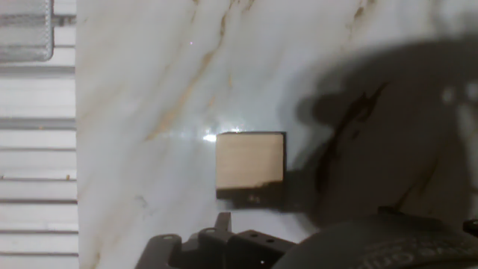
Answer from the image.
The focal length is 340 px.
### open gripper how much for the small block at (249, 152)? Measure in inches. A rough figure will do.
Something like 2 in.

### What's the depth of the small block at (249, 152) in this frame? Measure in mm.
Approximately 248 mm.

